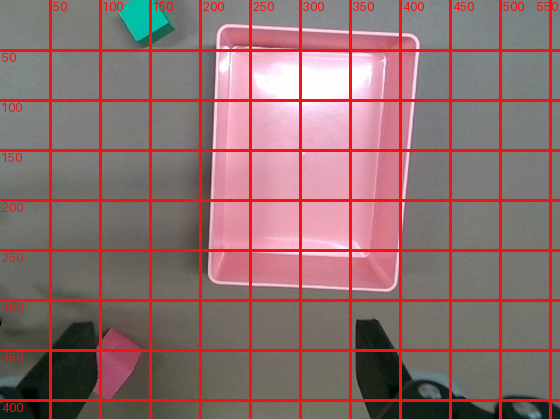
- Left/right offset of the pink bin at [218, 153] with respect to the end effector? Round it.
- My estimate is 3 centimetres left.
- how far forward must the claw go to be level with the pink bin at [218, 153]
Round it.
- Close to 44 centimetres.
